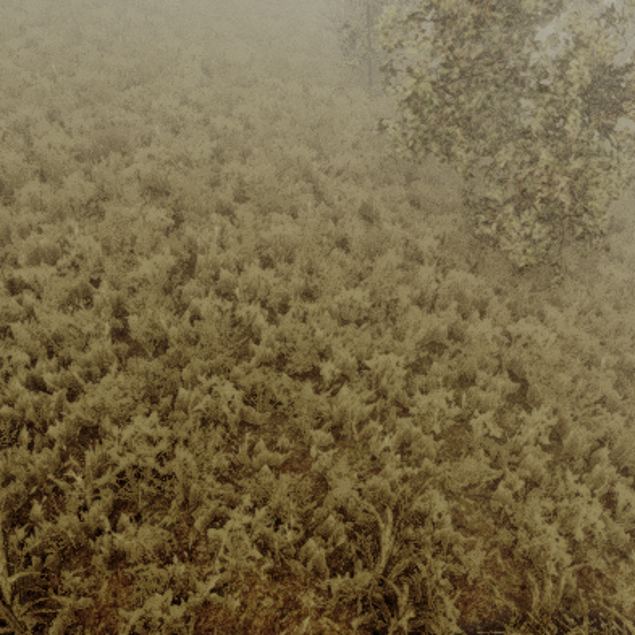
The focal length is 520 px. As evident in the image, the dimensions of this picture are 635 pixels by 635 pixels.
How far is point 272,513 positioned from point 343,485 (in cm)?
71

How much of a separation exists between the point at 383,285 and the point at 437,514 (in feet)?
9.65

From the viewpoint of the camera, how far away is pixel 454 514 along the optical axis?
5417mm

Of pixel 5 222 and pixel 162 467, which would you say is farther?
pixel 5 222

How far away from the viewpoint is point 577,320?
24.6 feet

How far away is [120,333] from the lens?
6.73 metres

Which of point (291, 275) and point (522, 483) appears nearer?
point (522, 483)

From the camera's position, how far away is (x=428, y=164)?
397 inches

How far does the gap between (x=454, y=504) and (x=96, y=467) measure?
136 inches

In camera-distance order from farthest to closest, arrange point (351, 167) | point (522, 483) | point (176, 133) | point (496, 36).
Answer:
point (176, 133) > point (351, 167) > point (496, 36) > point (522, 483)

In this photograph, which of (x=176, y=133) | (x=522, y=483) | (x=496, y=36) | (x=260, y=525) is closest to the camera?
(x=260, y=525)

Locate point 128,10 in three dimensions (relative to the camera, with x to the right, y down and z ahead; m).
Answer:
(-5.50, -9.02, 14.71)

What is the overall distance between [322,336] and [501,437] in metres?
2.44

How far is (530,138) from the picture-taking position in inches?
263

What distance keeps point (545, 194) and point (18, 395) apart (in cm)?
648

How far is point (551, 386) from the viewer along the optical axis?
20.0ft

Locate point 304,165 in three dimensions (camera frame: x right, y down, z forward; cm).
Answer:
(-22, -291, 960)

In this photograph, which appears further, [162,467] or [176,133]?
[176,133]

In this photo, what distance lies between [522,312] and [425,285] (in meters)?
1.46

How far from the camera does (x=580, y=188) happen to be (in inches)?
259

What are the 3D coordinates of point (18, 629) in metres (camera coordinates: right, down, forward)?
(-2.15, 2.23, 4.50)

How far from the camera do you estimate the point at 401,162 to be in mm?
9596

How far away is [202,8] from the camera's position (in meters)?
16.0
